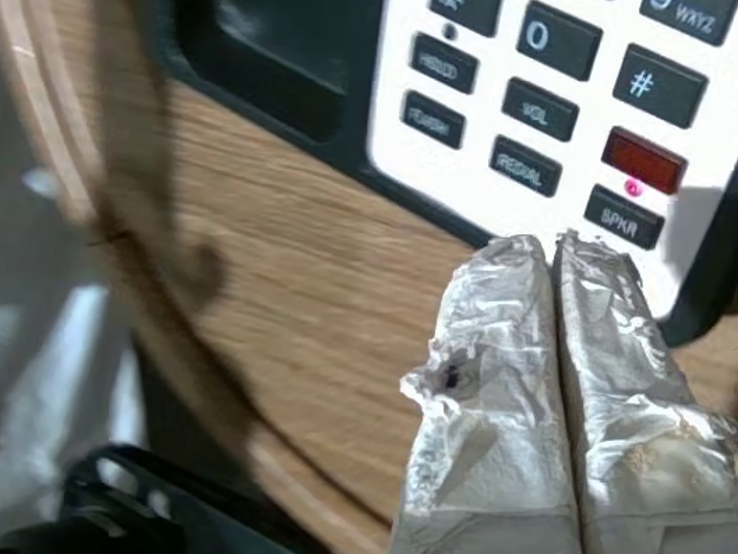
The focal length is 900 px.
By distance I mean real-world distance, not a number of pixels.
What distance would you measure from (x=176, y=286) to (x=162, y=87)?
64 mm

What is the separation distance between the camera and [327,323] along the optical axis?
260 millimetres

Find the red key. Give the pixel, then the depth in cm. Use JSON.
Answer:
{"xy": [643, 159], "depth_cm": 15.3}

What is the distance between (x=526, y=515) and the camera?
76 millimetres

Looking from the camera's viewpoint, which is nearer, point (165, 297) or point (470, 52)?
point (470, 52)

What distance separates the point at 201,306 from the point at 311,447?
57 mm

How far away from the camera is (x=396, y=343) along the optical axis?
0.25 m

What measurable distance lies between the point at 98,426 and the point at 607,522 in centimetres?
72.8

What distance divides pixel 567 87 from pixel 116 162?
0.18 meters

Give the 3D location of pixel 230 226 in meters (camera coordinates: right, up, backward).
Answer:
(-0.040, 0.014, -0.273)

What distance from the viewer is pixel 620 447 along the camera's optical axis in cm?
8.2

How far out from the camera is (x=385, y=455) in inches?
10.31

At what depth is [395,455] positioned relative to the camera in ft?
0.85

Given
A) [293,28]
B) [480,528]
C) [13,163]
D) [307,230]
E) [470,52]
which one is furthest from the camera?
[13,163]

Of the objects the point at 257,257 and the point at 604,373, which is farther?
the point at 257,257

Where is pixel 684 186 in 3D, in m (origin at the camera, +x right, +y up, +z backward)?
(0.054, 0.016, -0.151)

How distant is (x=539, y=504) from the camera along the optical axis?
0.08 meters

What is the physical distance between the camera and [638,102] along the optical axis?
0.15 m
